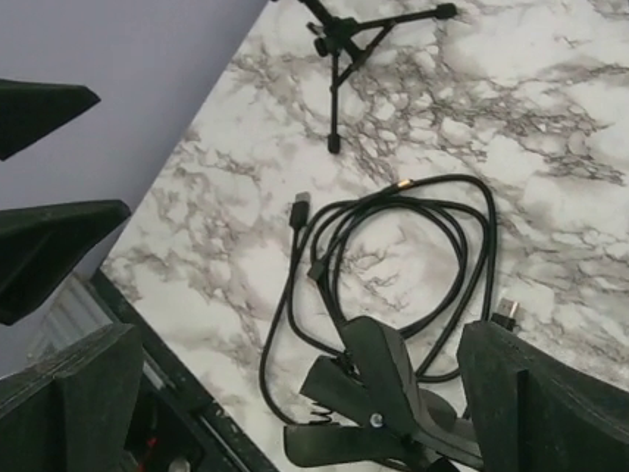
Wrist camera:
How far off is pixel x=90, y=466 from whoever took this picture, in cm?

11 centimeters

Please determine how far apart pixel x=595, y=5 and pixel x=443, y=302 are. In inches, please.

12 inches

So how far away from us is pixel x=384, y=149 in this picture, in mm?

607 millimeters

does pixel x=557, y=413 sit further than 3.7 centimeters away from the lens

Yep

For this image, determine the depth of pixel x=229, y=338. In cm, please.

63 centimeters

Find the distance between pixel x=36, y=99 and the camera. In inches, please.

13 inches

